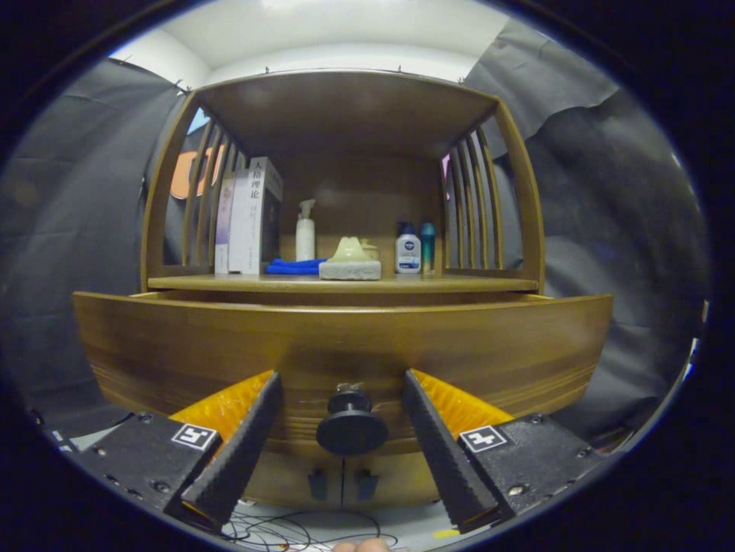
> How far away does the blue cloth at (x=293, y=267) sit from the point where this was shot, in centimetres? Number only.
44.2
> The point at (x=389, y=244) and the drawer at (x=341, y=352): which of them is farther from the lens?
point at (x=389, y=244)
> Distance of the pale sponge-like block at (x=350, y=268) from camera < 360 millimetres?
yes
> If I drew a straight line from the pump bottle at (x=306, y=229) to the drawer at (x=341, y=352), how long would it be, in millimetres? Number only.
451
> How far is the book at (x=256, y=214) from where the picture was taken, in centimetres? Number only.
41.9
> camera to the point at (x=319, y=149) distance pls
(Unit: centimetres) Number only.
56.2
